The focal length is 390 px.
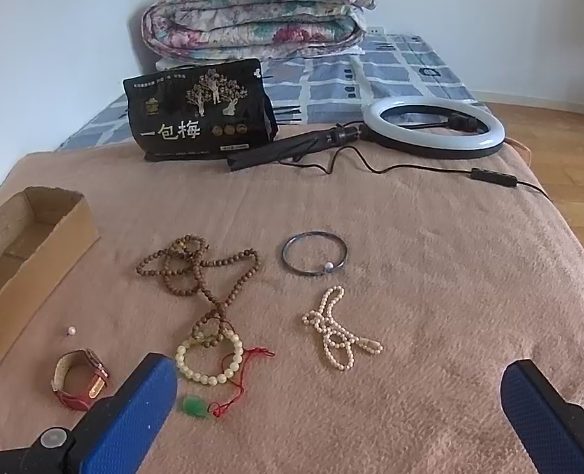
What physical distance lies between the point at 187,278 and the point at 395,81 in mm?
779

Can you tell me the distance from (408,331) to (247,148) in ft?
1.29

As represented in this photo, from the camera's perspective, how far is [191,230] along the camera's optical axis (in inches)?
18.62

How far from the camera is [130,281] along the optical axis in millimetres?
412

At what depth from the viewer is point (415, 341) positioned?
0.32 m

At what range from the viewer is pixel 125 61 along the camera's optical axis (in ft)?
3.63

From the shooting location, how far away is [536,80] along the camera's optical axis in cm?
148.2

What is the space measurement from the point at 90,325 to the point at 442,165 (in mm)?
509

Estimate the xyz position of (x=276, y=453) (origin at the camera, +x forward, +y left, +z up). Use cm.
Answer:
(25.4, 1.5, -15.7)

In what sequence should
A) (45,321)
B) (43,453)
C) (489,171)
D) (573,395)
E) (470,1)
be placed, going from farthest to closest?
1. (470,1)
2. (489,171)
3. (45,321)
4. (573,395)
5. (43,453)

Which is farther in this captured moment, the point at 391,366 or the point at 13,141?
the point at 13,141

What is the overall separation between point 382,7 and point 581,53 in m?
1.00

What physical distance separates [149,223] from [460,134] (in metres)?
0.52

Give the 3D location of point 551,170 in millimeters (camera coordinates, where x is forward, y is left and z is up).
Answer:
(1117, -881, 235)

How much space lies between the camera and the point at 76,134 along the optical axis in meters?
0.87

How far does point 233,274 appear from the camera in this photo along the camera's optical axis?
0.41m

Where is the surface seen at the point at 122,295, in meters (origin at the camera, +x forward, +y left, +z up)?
(0.395, 0.185, -0.062)

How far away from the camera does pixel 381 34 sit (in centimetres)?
146.5

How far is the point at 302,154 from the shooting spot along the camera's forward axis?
23.40 inches

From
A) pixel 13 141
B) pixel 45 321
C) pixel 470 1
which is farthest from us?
pixel 470 1

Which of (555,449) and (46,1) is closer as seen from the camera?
(555,449)

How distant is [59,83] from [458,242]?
0.96m

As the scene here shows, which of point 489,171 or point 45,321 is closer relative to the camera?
point 45,321
